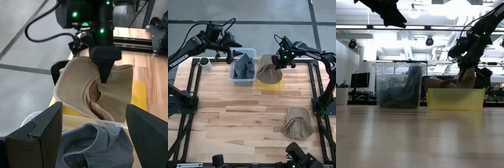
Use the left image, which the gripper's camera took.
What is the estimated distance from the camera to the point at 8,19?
9.466 feet

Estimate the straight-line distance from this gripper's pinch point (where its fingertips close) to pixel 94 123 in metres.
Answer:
0.20

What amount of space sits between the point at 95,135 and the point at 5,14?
3.49m

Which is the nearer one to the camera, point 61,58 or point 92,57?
point 92,57

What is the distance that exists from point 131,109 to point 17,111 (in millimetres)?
1624

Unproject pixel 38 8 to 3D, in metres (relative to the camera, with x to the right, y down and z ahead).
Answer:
(-0.938, -1.556, 3.129)

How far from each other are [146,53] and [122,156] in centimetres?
49.4

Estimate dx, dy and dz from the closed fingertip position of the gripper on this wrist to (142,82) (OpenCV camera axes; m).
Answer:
(0.187, -0.027, 0.403)

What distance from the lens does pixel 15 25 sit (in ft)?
8.92

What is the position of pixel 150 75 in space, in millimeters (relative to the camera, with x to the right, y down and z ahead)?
(255, -31, 576)

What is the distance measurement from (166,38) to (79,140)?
0.56 metres

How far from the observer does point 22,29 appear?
2616mm

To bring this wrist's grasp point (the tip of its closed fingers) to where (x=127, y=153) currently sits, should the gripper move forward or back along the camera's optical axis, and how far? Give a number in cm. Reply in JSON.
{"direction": "forward", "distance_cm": 19.0}

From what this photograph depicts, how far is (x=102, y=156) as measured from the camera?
12.09 inches

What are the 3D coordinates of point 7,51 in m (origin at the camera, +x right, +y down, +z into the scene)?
(-1.127, -0.476, 2.230)

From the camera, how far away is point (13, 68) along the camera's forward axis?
1.98 metres

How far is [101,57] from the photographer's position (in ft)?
0.99

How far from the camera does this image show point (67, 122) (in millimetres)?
310

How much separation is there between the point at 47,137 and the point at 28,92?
5.675 ft

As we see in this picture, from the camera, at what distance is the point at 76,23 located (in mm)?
318

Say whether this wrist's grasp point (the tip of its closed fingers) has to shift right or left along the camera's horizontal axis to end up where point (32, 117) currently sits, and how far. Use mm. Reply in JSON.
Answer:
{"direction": "left", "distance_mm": 121}

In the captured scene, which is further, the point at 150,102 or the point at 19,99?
the point at 19,99

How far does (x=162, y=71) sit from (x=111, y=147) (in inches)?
16.56

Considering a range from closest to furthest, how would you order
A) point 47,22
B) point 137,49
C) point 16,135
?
point 16,135, point 137,49, point 47,22

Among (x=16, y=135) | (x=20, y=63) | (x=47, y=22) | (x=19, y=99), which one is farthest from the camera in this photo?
(x=47, y=22)

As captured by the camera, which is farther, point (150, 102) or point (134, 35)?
point (134, 35)

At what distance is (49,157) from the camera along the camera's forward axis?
75mm
